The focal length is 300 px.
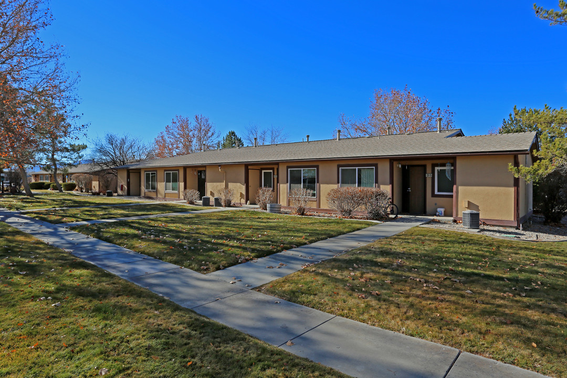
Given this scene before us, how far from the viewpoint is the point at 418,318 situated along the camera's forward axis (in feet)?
12.1

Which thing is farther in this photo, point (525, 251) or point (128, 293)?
point (525, 251)

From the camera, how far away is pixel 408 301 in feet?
13.7

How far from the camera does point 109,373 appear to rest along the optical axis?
2502mm

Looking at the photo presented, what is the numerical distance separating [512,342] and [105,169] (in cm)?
3408

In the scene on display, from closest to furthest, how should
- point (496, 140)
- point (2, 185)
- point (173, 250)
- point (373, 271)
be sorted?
1. point (373, 271)
2. point (173, 250)
3. point (496, 140)
4. point (2, 185)

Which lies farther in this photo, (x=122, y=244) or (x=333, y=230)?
(x=333, y=230)

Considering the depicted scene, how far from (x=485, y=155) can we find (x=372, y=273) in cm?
900

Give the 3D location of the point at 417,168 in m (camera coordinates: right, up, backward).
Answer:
(6.30, 0.98, -13.99)

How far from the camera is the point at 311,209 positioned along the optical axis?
1539 centimetres

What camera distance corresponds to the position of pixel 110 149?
116 ft

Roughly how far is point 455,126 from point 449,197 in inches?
955

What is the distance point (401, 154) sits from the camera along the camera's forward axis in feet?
42.3

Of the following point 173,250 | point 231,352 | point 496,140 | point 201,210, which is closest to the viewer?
point 231,352

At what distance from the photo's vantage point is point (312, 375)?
2.52 meters

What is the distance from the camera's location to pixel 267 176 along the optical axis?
62.0ft

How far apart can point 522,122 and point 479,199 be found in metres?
3.31

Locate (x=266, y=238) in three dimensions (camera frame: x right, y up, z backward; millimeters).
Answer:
(-474, -1380, -8250)

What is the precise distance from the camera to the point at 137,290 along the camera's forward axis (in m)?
4.45

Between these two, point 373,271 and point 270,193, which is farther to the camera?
point 270,193

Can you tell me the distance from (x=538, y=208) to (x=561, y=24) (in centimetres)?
988

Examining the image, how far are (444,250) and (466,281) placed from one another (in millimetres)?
2166

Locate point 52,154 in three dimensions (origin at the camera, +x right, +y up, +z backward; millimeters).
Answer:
(-20428, 3044, -26266)
